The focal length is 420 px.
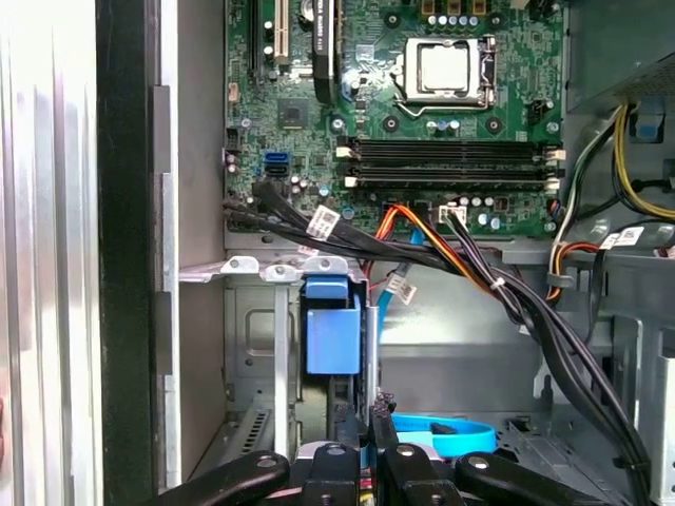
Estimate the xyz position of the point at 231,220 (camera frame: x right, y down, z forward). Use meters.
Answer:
(-0.074, -0.026, 0.292)

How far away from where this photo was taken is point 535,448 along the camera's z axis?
10.82 inches

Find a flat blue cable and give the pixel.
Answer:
(443,434)

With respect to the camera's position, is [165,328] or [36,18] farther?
[36,18]

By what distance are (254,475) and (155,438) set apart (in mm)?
76

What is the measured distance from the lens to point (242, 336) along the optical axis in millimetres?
323

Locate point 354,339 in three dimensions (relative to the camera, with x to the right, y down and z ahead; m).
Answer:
(0.007, 0.033, 0.169)

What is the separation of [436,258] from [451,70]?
0.470ft

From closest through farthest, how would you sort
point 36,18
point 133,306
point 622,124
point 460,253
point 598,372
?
point 133,306 < point 598,372 < point 460,253 < point 622,124 < point 36,18

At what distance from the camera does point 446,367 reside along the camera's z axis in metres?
0.330

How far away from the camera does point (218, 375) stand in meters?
0.300

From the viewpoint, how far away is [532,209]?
308 millimetres

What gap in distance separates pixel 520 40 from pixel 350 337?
26.6 cm

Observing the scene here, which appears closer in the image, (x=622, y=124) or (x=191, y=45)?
(x=191, y=45)

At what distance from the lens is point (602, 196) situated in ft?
1.036

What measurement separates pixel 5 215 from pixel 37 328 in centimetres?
9.2

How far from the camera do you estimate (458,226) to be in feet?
0.880

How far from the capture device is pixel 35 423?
0.332 metres
